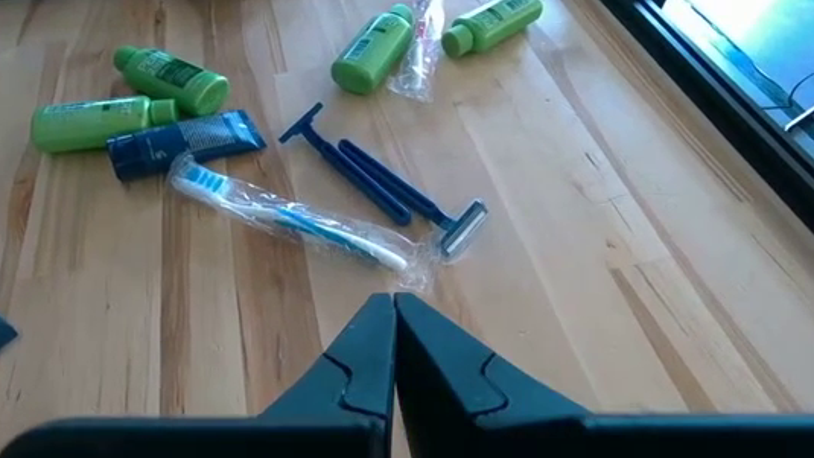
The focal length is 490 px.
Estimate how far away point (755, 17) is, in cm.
192.9
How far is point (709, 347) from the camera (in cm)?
26.7
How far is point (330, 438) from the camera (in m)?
0.034
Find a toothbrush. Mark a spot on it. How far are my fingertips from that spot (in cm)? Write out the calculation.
Where the fingertips would meet: at (399, 307), depth ≈ 10.9 cm
Toothbrush: at (206, 184), depth ≈ 32.0 cm
Ahead = object depth − fingertip depth = 32.0 − 10.9 = 21.1 cm
Right of the fingertips ≈ -10.6 cm
Down from the fingertips ≈ -4.4 cm
Distance = √(ahead² + right² + down²) = √(21.1² + (-10.6)² + (-4.4)²) = 24.0 cm
